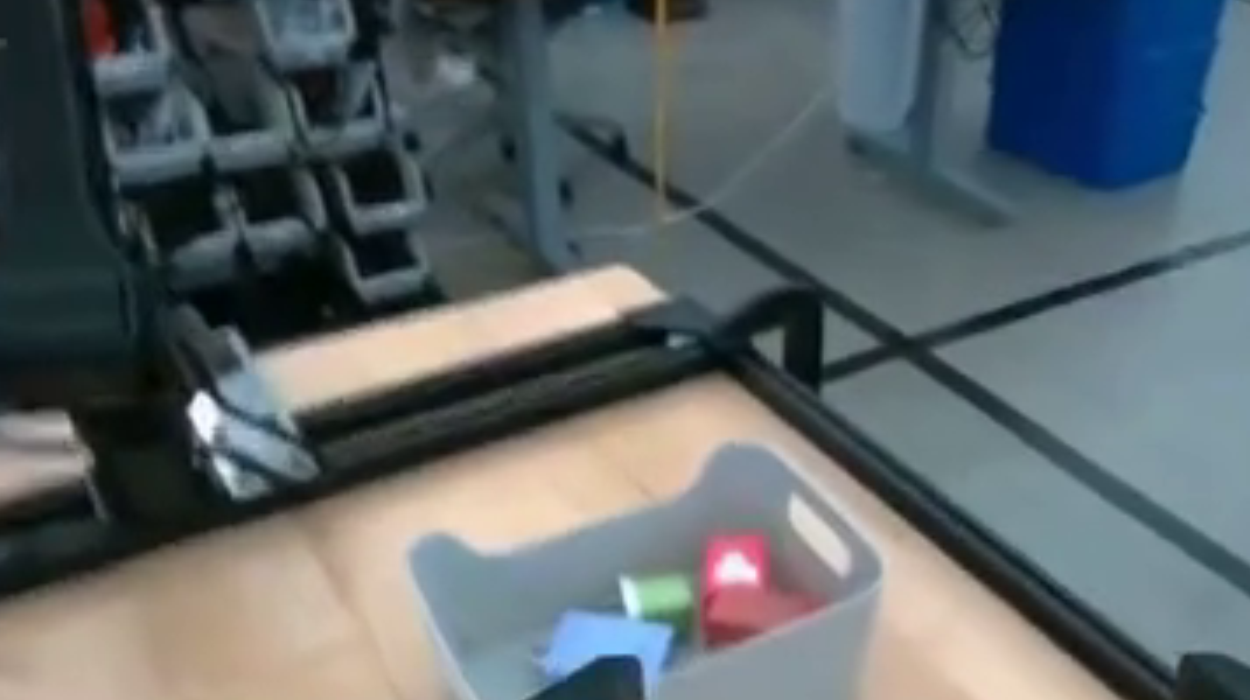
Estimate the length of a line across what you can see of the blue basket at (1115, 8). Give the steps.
Real size ≈ 61.9 cm
Edge pixels: (1000, 34), (1205, 81)
Size in pixels = √((1205 - 1000)² + (81 - 34)²) = 210 px
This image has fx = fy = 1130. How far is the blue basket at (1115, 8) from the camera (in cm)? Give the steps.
Distance = focal length × real size / size in pixels = 1130 × 61.9 / 210 = 333.1 cm
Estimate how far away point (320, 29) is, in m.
1.998
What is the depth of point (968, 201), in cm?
318.0
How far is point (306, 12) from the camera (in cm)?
197.3
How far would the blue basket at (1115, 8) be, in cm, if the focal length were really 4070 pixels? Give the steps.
Distance = focal length × real size / size in pixels = 4070 × 61.9 / 210 = 1199.7 cm
